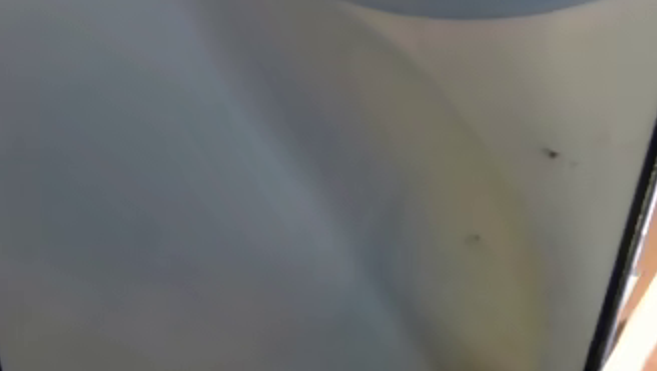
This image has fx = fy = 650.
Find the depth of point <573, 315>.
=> The depth is 7.5cm.
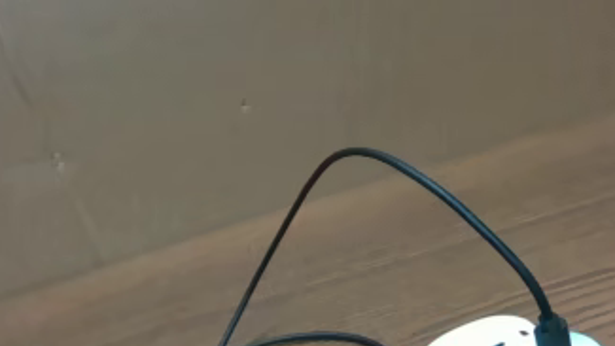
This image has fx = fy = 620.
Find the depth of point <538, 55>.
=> The depth is 63.2cm.
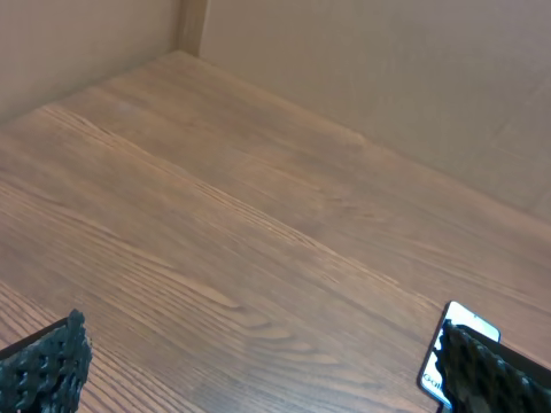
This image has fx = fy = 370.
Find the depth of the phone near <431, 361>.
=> The depth is 45.5cm.
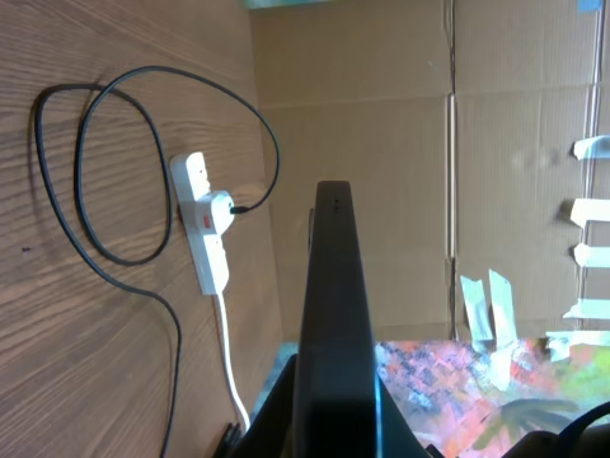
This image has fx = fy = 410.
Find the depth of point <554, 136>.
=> The depth is 87.0cm.
